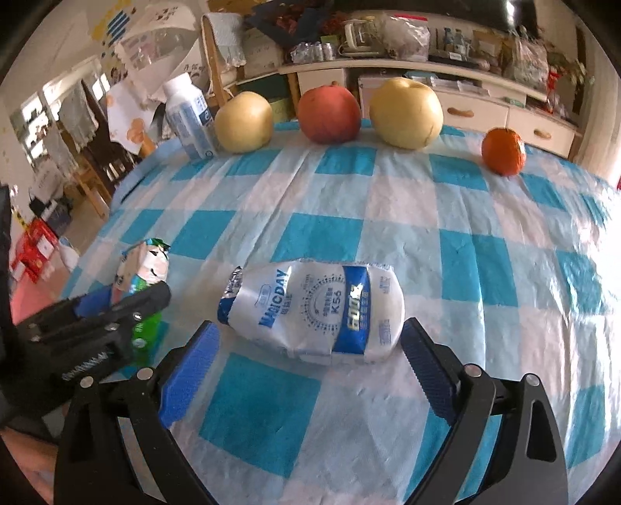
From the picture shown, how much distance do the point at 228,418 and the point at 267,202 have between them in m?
0.167

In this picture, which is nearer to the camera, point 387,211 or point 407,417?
point 407,417

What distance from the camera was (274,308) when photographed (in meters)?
0.110

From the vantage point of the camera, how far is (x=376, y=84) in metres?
0.880

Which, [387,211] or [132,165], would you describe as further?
[132,165]

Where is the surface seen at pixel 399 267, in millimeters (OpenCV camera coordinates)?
(53, 6, 139)

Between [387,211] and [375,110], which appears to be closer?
[387,211]

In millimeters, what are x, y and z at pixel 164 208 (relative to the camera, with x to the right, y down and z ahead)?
(-175, -58, 240)

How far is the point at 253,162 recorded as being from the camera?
257 millimetres

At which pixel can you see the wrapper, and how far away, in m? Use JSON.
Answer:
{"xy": [146, 268], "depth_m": 0.141}

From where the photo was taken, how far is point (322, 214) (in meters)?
0.180

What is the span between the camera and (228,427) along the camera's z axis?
3.78 inches

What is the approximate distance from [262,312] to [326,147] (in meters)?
0.207

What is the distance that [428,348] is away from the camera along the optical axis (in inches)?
3.18

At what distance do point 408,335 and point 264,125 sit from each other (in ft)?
0.877

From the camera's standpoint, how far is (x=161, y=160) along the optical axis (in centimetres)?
36.2

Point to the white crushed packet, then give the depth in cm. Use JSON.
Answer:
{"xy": [314, 311], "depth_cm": 10.7}

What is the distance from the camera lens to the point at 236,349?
12.5cm

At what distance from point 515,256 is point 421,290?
3.28 inches
